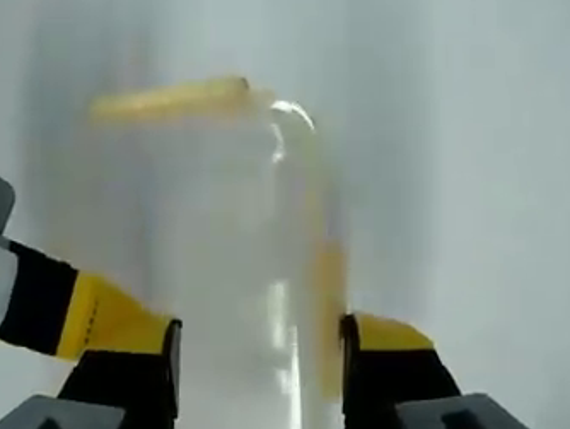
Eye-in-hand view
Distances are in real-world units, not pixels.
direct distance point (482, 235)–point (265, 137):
13.7 centimeters
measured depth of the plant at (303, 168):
No plant in this image
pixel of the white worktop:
(476, 0)
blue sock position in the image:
Not visible
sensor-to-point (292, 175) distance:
19.3 centimeters
